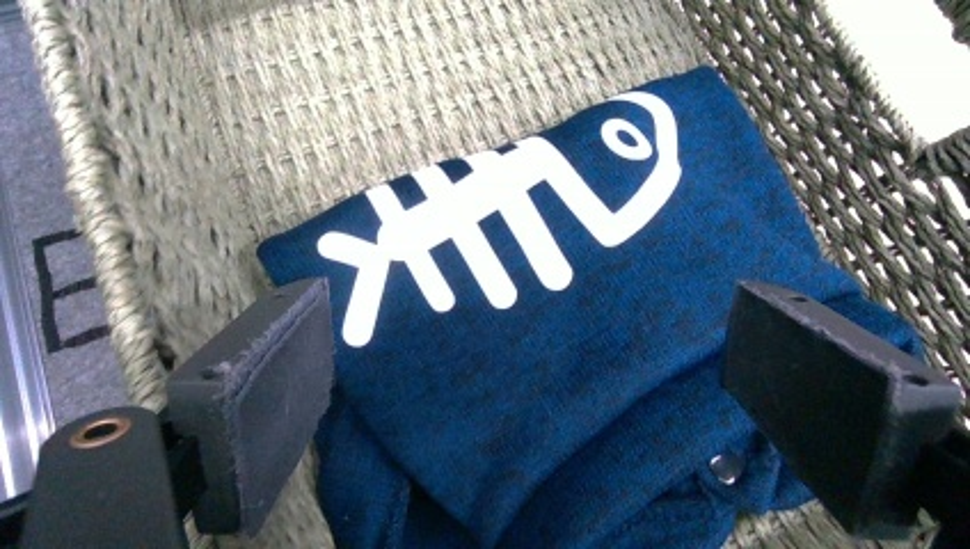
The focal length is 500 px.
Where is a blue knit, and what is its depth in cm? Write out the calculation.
Pixel: (598, 348)
Endpoints: (321, 452), (824, 261)
Size in pixels = sqrt((824 - 321)^2 + (452 - 261)^2) = 538 px
Actual size: about 19.8 cm
Depth = focal length * actual size / size in pixels = 500 * 19.8 / 538 = 18.4 cm
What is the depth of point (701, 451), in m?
0.161
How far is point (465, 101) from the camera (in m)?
0.248
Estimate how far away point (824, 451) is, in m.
0.074
